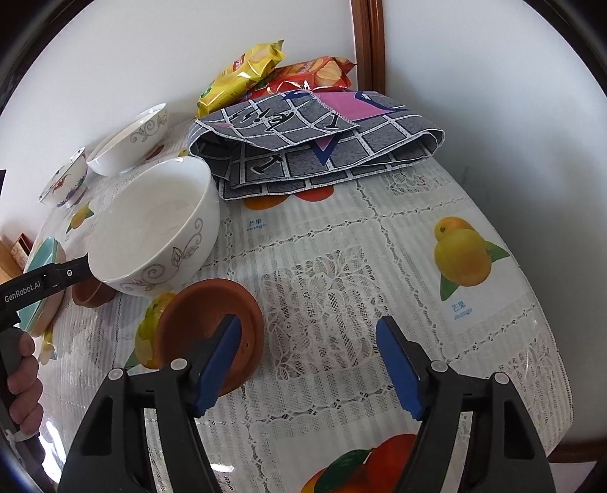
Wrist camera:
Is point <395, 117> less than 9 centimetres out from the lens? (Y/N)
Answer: N
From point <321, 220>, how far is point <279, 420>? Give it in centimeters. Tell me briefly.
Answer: approx 14.8 centimetres
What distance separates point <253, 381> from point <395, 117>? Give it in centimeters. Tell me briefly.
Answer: Best guess: 26.3 centimetres.
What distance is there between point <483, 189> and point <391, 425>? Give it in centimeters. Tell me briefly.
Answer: 35.8 centimetres
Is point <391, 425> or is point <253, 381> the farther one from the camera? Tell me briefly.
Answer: Looks like point <253, 381>.
